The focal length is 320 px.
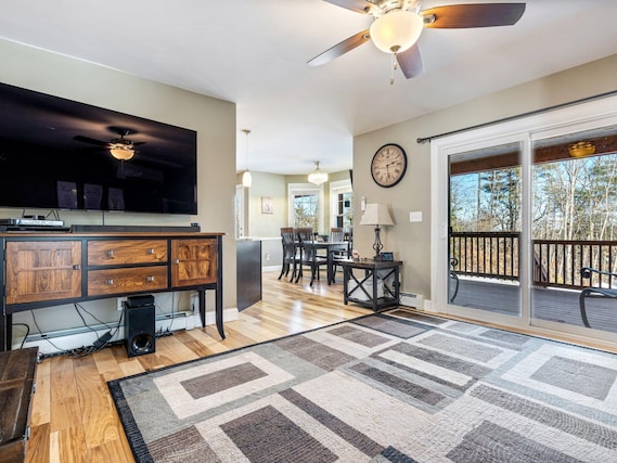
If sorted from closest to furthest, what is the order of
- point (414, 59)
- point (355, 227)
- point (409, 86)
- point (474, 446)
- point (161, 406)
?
1. point (474, 446)
2. point (161, 406)
3. point (414, 59)
4. point (409, 86)
5. point (355, 227)

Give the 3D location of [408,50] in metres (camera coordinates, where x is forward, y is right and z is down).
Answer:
(1.98, 0.63, -1.14)

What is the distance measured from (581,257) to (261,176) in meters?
6.15

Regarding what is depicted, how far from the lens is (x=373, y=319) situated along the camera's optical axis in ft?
10.9

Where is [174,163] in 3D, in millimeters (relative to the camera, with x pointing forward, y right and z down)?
(2976, -1243, -634)

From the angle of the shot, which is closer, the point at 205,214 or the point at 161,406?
the point at 161,406

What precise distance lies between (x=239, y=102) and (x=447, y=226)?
106 inches

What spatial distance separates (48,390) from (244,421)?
1.28m

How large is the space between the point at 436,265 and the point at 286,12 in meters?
2.87

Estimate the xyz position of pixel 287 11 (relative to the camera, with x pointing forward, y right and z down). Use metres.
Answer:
(1.99, -0.13, -1.38)

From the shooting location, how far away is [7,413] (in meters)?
0.93

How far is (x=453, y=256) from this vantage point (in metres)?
3.69

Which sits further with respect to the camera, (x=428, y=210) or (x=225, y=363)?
(x=428, y=210)

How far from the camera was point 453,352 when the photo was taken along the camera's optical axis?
2.38 metres

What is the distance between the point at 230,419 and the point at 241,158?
5250mm

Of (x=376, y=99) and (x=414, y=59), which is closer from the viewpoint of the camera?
(x=414, y=59)

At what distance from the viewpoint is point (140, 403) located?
173 centimetres

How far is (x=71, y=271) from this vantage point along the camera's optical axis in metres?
2.10

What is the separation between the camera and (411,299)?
3.82 meters

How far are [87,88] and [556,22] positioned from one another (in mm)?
3498

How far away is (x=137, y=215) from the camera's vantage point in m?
2.86

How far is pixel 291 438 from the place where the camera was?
1.43m

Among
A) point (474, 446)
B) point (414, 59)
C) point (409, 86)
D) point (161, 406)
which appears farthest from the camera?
point (409, 86)
